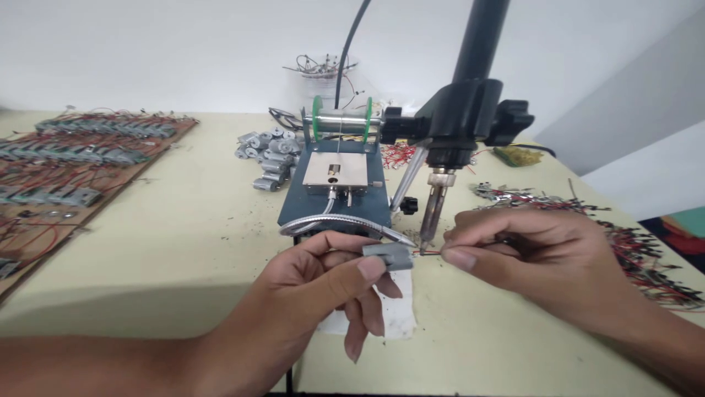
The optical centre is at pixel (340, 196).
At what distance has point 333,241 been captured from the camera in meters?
0.145

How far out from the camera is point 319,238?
147 millimetres

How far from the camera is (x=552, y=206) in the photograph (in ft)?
0.845

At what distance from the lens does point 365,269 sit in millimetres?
107

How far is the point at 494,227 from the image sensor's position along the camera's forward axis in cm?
11.1

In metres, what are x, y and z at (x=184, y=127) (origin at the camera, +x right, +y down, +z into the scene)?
(-0.355, -0.210, 0.411)

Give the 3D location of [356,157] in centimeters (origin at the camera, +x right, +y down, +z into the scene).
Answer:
(1.8, -5.6, 19.3)

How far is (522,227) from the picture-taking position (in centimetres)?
10.9

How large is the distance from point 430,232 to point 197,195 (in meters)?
0.334

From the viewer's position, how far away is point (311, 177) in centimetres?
18.2

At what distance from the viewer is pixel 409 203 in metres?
0.208

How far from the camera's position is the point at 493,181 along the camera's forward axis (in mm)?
299

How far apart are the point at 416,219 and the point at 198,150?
0.442 m

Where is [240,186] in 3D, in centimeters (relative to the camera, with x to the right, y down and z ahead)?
(-16.7, -2.3, 30.1)
